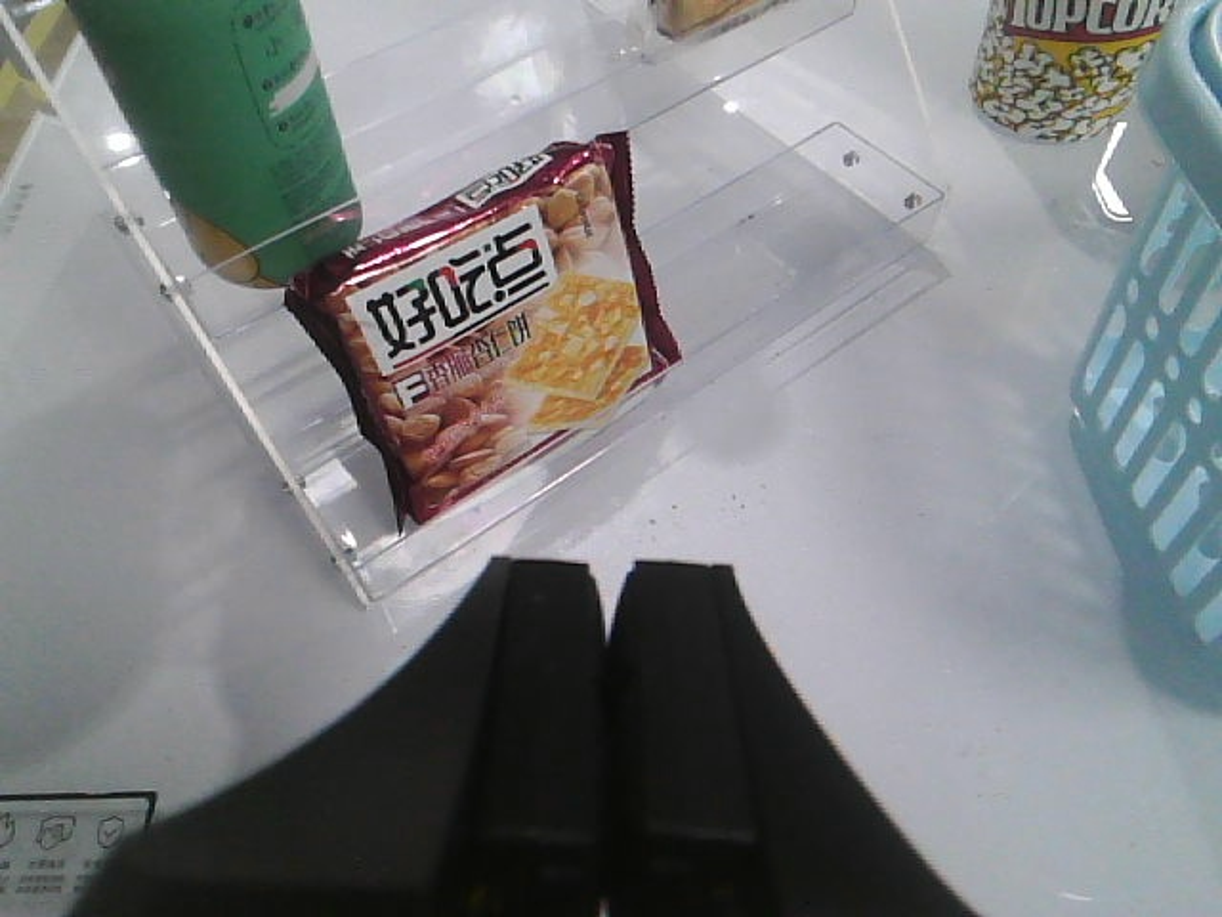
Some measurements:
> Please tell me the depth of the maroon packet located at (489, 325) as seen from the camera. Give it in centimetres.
36.3
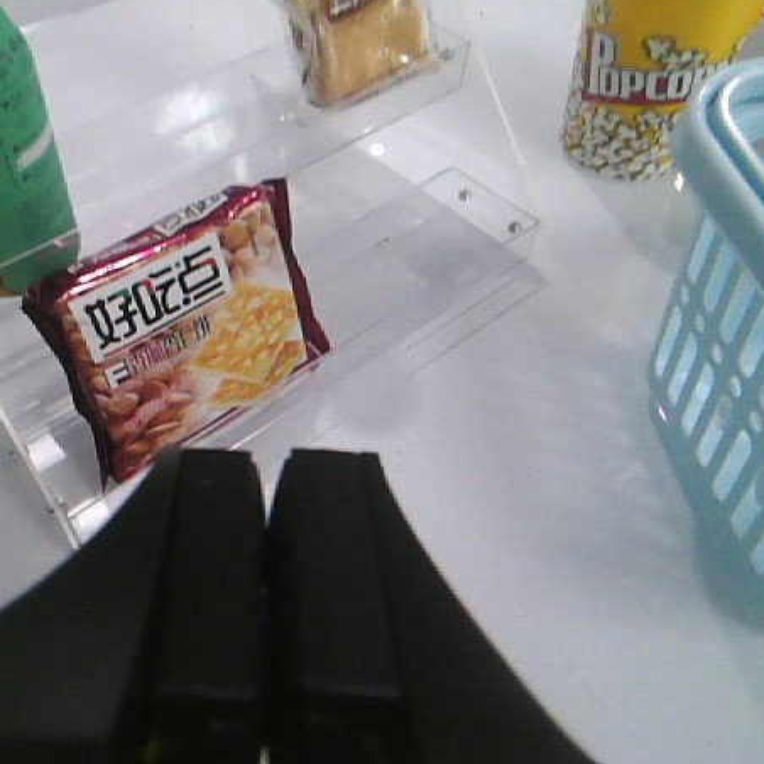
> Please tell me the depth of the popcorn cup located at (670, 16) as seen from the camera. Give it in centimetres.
50.4
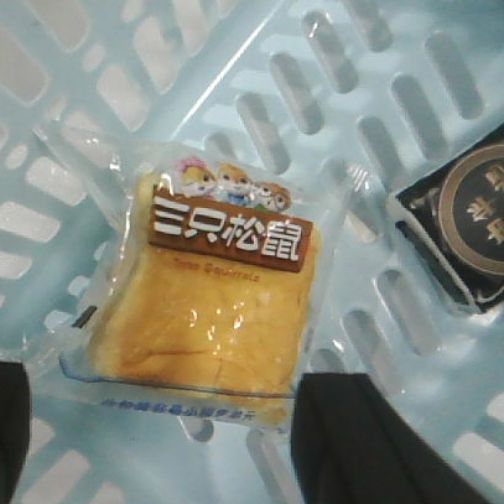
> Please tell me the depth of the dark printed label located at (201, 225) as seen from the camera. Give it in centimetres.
19.3
